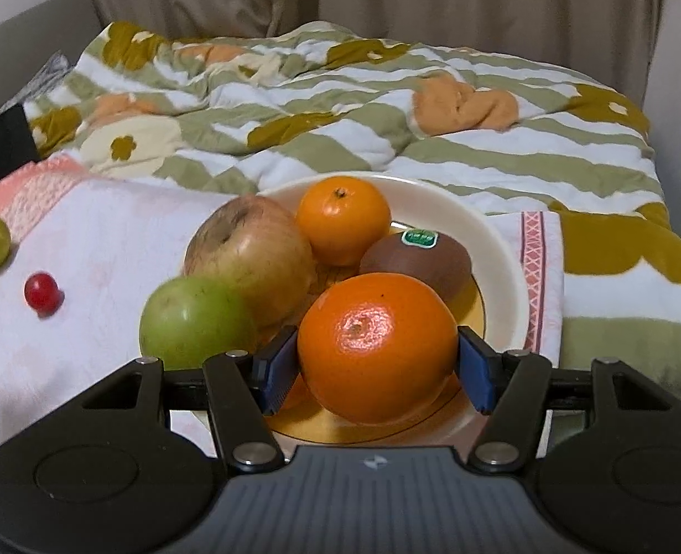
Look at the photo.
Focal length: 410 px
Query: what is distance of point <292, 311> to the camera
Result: Around 21.8 centimetres
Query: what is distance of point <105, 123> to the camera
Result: Around 83.4 centimetres
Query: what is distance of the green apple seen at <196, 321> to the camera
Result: Around 15.6 centimetres
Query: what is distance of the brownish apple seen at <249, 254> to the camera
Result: Around 19.5 centimetres
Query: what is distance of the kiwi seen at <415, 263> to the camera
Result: Around 20.8 centimetres
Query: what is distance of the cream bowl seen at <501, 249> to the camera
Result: Around 22.2 centimetres
